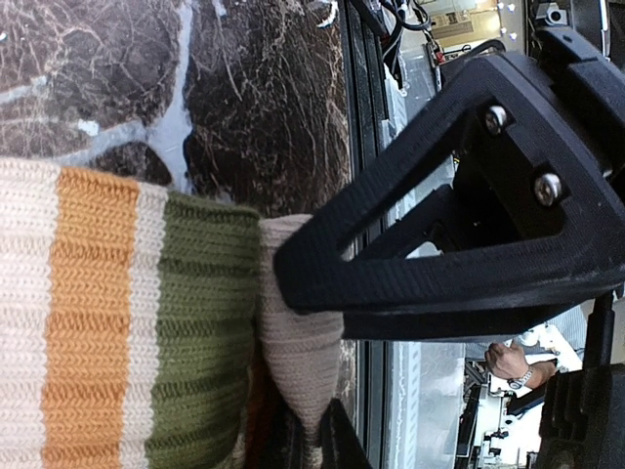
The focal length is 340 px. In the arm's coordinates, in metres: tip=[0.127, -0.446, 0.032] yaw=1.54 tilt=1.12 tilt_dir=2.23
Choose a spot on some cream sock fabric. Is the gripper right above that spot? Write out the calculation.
Cream sock fabric: at (300, 344)
Spot straight below the gripper: (263, 401)
Error right in the picture ~ -0.015 m, after correcting for the viewing angle (in raw pixels, the point is right of the landing spot)
Error up in the picture ~ 0.023 m
Picture right, in the arm's axes = (cos(yaw), sin(yaw)) = (cos(1.54), sin(1.54)) = (0.031, 1.000)
Picture up, in the arm's axes = (-sin(yaw), cos(yaw)) = (-1.000, 0.031)
Move = error right * picture right + error up * picture up = -0.015 * (0.031, 1.000) + 0.023 * (-1.000, 0.031) = (-0.023, -0.014) m
Goal = tip + move = (0.127, -0.446) + (-0.023, -0.014) = (0.104, -0.460) m
Distance to move = sqrt((-0.023)**2 + (-0.014)**2) = 0.027 m
Lined up (within 0.02 m)? 0.027 >= 0.02, so no
